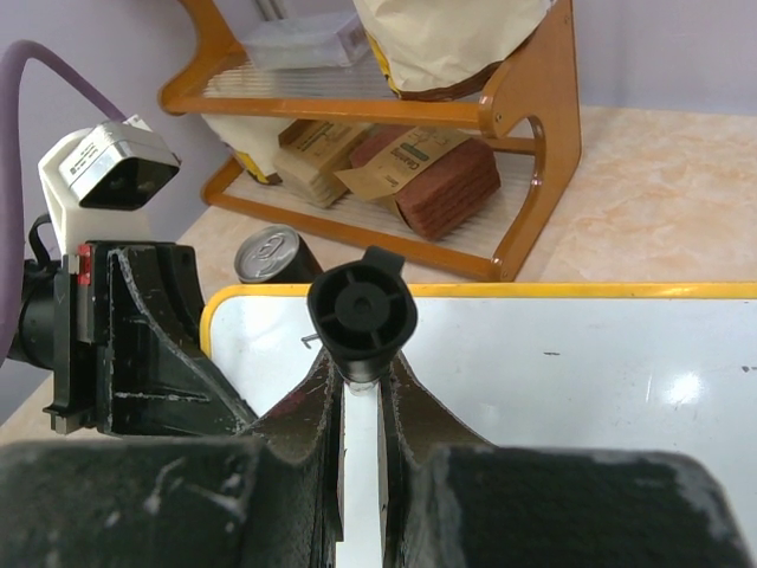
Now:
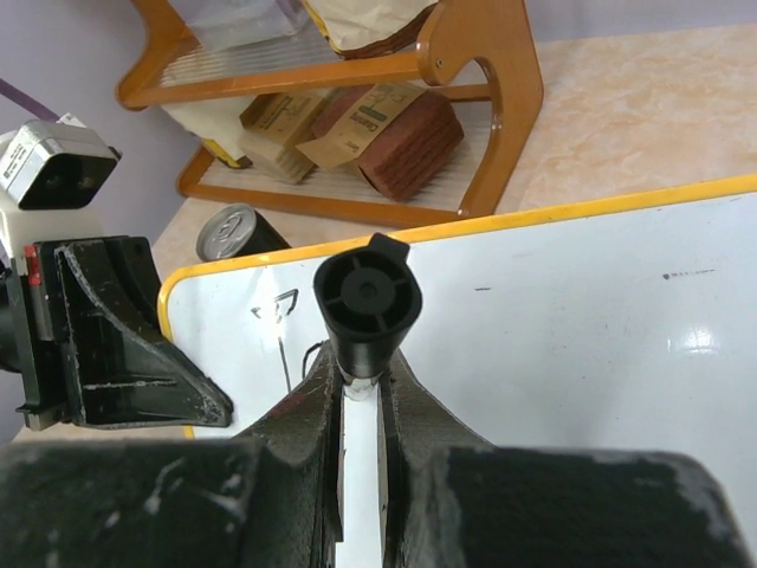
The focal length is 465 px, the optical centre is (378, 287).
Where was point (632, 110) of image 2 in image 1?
[666, 183]
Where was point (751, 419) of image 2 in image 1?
out of view
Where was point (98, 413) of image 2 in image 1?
[124, 422]
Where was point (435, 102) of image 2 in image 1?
[480, 150]
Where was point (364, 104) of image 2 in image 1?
[407, 142]
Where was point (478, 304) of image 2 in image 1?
[545, 366]
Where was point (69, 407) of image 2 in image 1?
[95, 413]
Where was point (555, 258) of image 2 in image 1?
[630, 332]
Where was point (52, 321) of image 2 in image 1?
[95, 323]
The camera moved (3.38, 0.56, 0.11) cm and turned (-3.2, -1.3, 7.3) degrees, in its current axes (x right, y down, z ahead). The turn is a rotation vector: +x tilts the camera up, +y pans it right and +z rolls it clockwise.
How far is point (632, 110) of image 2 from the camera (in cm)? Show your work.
In image 1: (666, 183)
Lens distortion: small
With the camera's turn undone = (666, 183) rotated by (3.2, 1.3, -7.3) degrees = (668, 116)
Disparity in x = 668 − 632 = 36 px
Pixels from centre = 668 − 378 = 290 px
Depth = (focal length × move right − pixels from centre × move ahead) ÷ disparity = (465 × 3.38 − 290 × 0.11) ÷ 36 = (1571.7 − 31.9) ÷ 36 = 1539.8 ÷ 36 = 42.8 cm
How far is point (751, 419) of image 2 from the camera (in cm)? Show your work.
In image 1: out of view, so can't triangulate
Depth ≈ 15.1 cm
